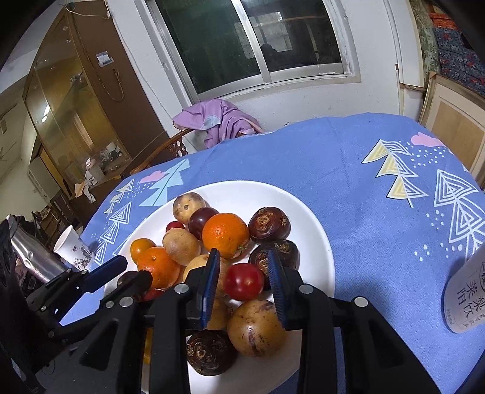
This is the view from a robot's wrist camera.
> Estimate the tomato's real width, not how big it looks in the image.
3.0 centimeters
> How much distance separates the camera from the tomato?
(a) 26.9 centimeters
(b) 2.5 centimeters
(c) 5.6 centimeters
(d) 12.3 centimeters
(d)
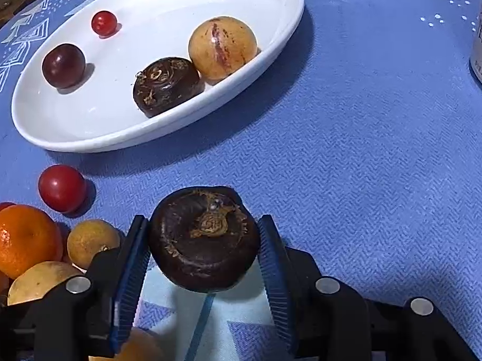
> How much distance separates the camera from the plum?
(a) 25.4 centimeters
(b) 51.9 centimeters
(c) 17.8 centimeters
(d) 36.3 centimeters
(a)
